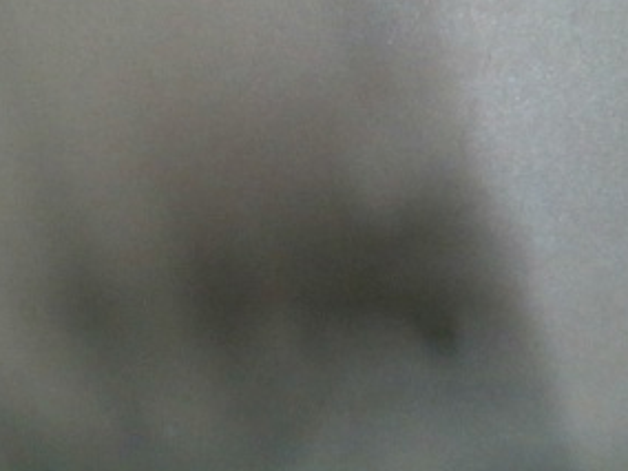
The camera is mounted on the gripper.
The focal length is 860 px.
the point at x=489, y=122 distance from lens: 21.6 cm
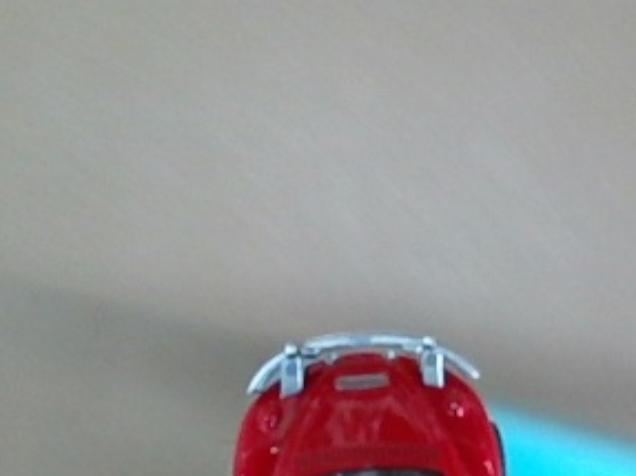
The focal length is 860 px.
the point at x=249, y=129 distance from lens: 30.6 cm
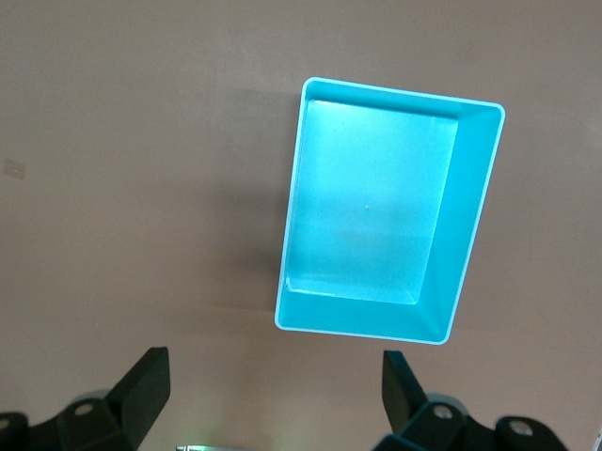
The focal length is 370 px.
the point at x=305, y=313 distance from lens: 52.1 cm
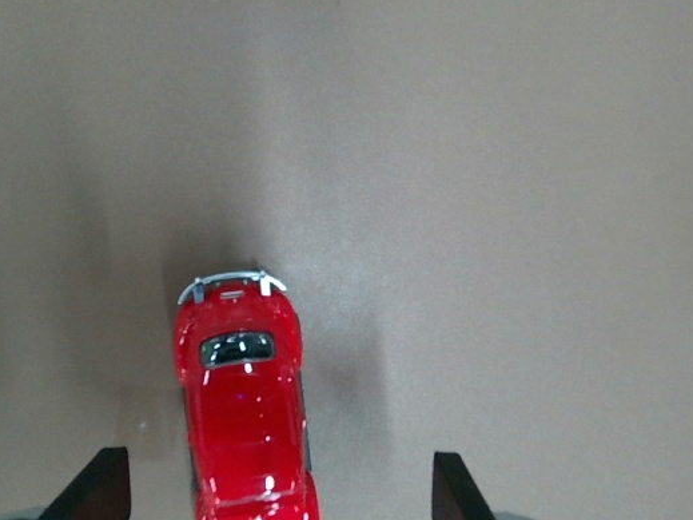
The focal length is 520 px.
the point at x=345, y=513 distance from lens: 20.9 cm
